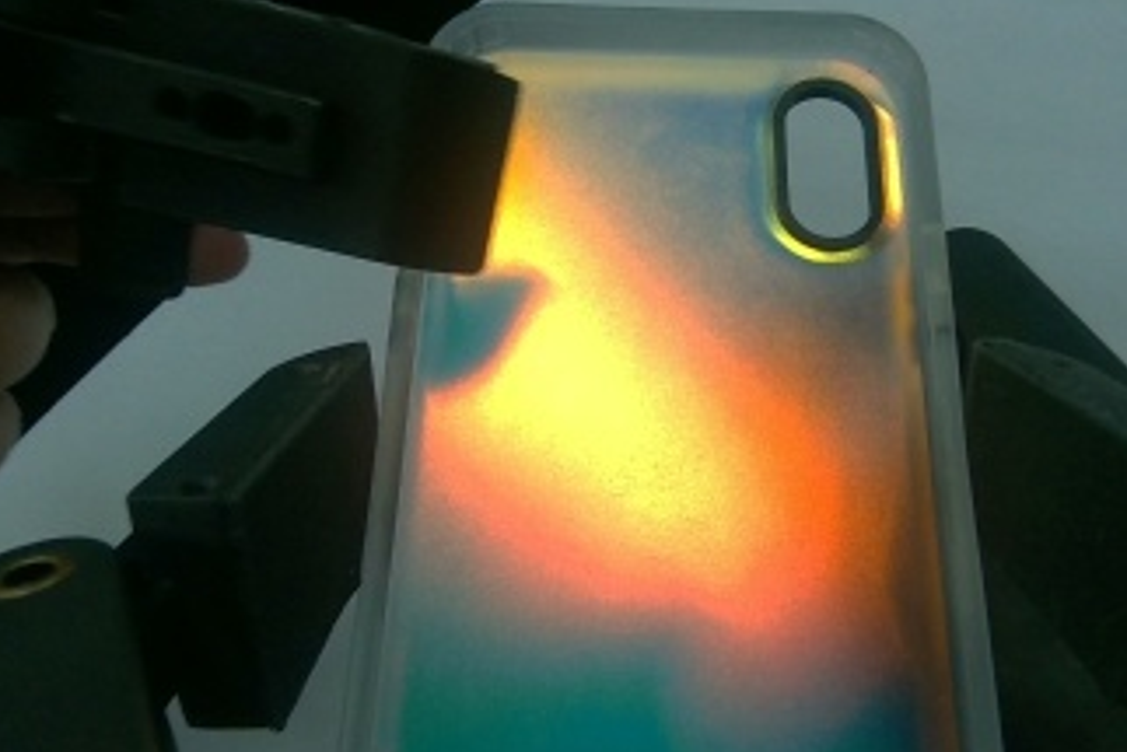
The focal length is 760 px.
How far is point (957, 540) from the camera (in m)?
0.08
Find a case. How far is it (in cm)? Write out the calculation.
Position in the image: (673, 620)
Edges: (386, 412), (957, 417)
Apparent size = √((957 − 386)² + (417 − 412)²) = 571 px
True size ≈ 6.3 cm
Depth = focal length × true size / apparent size = 760 × 6.3 / 571 = 8.4 cm
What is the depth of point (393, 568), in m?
0.08
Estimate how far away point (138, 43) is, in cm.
7.2
